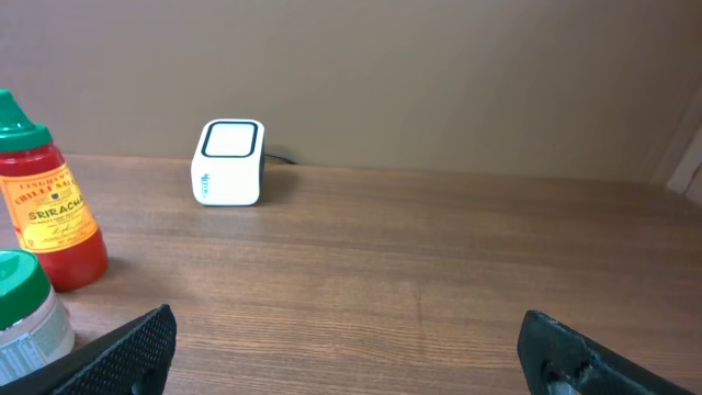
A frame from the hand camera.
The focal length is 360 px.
### Towing the white scanner and the bottle at pixel [55, 224] away from the lens together, is the white scanner the trailing one?
no

### To set a cup at the far right of the pair in the image, next to which object should it go, the jar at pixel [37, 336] or the white scanner?
the white scanner

### Would a hand coming straight in from the right edge of the frame pass the white scanner's horizontal position before reaching the bottle at pixel [55, 224]'s?
yes

### If a point cloud filter discards everything nearer than a cutoff distance, which of the white scanner or the jar could survive while the other is cut?
the white scanner

### Pushing the jar leftward: does that bring it nearer the image centre?
no

